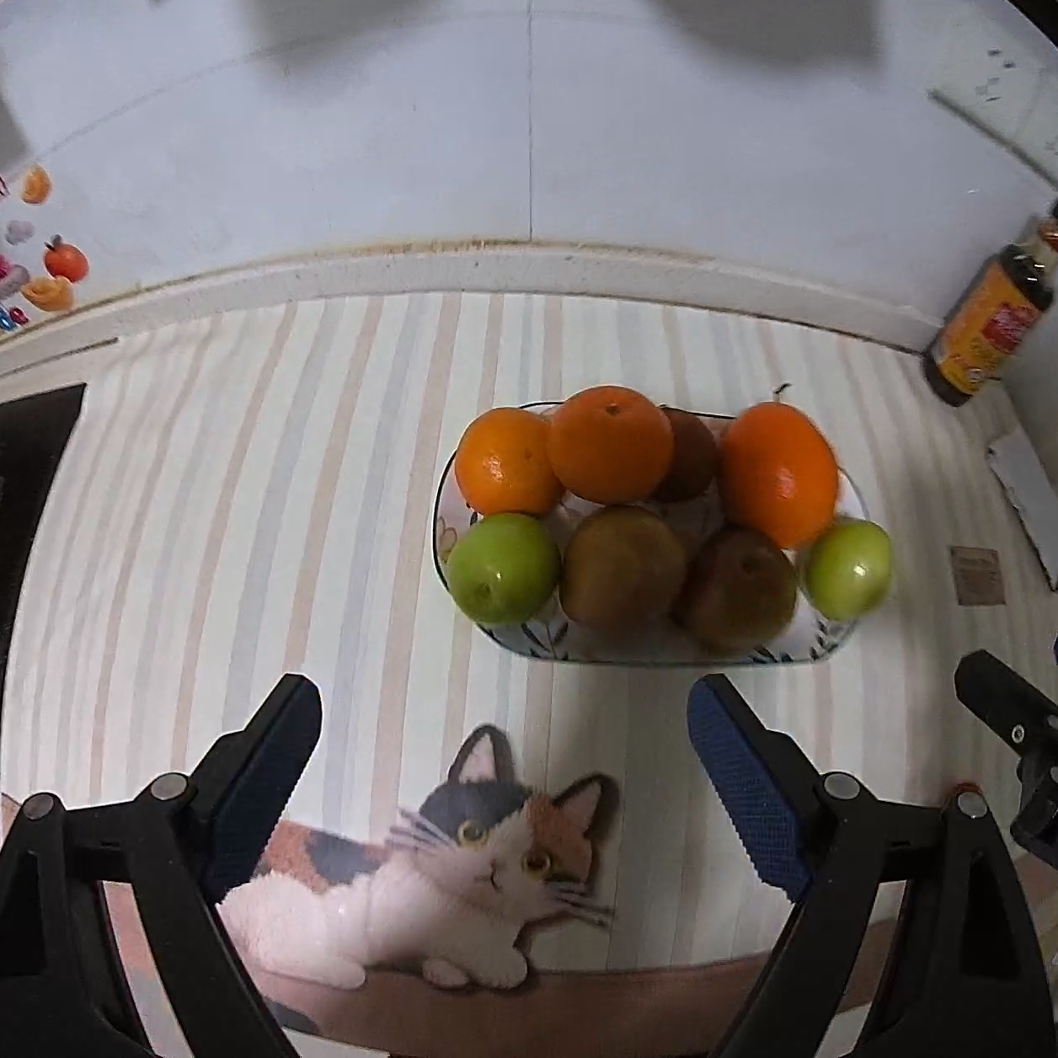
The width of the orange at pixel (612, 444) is 6.0 cm.
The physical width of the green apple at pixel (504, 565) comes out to 5.3 cm.
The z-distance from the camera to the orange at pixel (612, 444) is 22.7 cm.
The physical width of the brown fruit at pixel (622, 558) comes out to 5.8 cm.
